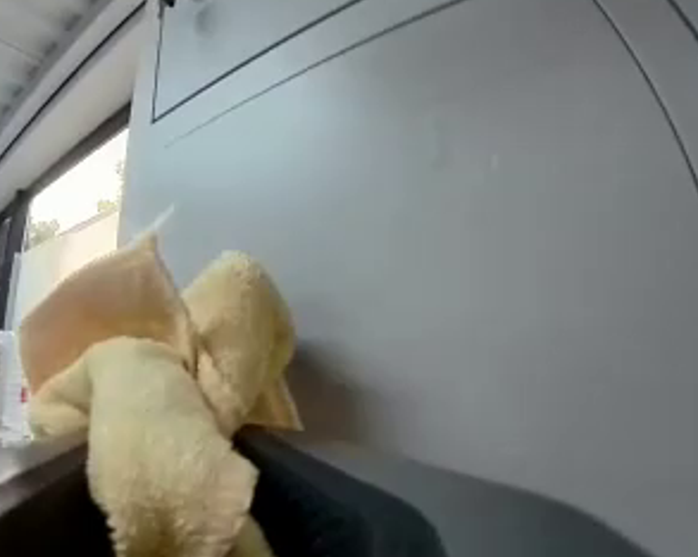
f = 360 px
Please compare the point at x=63, y=217 and the point at x=82, y=389 and say which is nearer to the camera. point at x=82, y=389
In this photo, does the point at x=339, y=379 lie less than 6 cm from the point the shot was taken from? No
Give the depth of the point at x=422, y=248 relative to the camera. Report lengths in centimeters. Just the number. 13.6
How far from the point at x=484, y=284 is the point at x=339, y=379 in centimeters? Just the number. 6.0
By what amount is the point at x=136, y=148 deeper than the point at x=84, y=293 in centimeters? Just the number. 13.0
Is the separation between the point at x=484, y=284 and the camera under 6.1 cm? No
